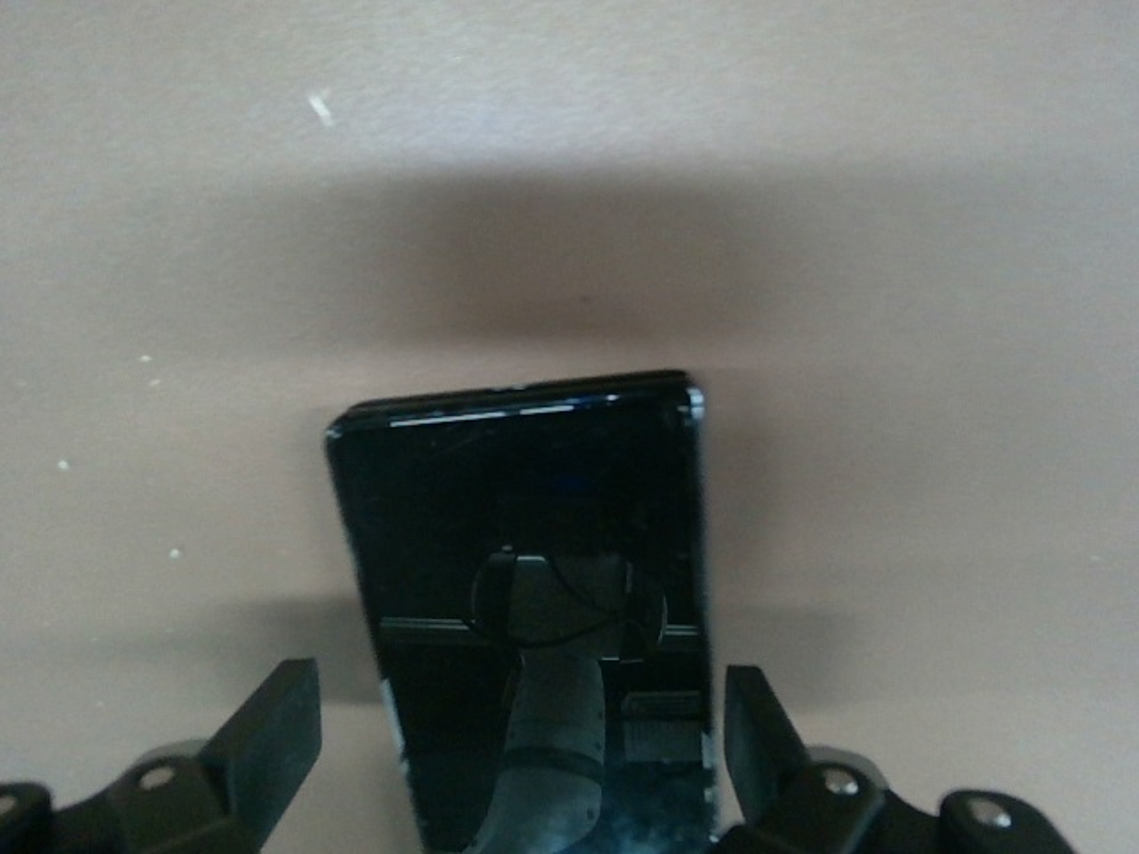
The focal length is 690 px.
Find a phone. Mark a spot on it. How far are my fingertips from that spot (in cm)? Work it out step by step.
Where the fingertips would meet: pixel (528, 680), depth ≈ 16.4 cm
Phone: pixel (524, 520), depth ≈ 13.2 cm
Ahead = object depth − fingertip depth = 13.2 − 16.4 = -3.2 cm
Right of the fingertips ≈ 0.1 cm
Down from the fingertips ≈ -4.2 cm
Straight-line distance = √(ahead² + right² + down²) = √((-3.2)² + 0.1² + (-4.2)²) = 5.3 cm
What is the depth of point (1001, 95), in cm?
11.5
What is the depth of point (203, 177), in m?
0.121
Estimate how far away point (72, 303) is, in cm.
12.9
